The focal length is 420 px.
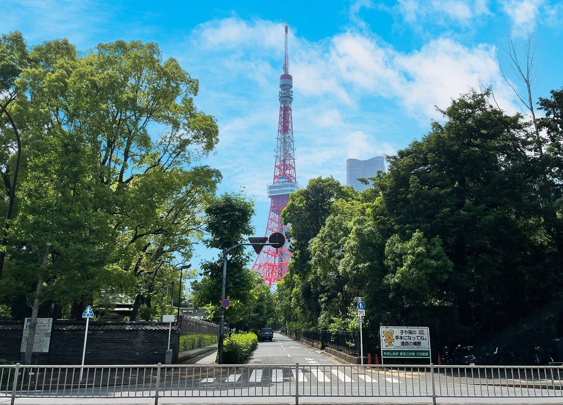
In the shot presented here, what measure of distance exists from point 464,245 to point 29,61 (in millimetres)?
27784

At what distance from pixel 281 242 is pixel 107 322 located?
10.9 metres

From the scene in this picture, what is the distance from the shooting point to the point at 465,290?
23172mm

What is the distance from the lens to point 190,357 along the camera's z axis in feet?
90.8

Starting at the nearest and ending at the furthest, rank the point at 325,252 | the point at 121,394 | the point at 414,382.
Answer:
1. the point at 121,394
2. the point at 414,382
3. the point at 325,252

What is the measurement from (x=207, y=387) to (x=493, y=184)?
66.4 ft

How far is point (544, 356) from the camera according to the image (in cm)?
2189

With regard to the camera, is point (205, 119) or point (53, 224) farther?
point (205, 119)

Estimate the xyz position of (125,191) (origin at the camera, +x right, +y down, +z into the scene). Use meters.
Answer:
(-8.20, -0.58, 22.09)

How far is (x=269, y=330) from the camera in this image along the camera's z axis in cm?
7425

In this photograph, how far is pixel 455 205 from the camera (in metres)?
23.9

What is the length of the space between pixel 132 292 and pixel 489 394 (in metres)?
17.6

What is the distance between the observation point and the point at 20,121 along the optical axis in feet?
66.7

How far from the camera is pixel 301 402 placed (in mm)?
10312

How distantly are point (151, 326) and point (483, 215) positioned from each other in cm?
1938

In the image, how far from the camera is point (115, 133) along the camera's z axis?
2346cm

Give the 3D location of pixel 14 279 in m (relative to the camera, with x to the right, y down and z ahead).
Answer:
(-10.83, 3.11, 17.10)

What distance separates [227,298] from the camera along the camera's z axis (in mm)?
27020

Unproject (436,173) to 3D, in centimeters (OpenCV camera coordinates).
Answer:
(947, -178, 2525)

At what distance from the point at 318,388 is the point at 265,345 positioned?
49.2 meters

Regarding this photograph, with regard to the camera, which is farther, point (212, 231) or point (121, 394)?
point (212, 231)

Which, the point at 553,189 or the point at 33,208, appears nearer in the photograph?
the point at 33,208

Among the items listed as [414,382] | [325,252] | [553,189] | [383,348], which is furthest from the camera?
[325,252]
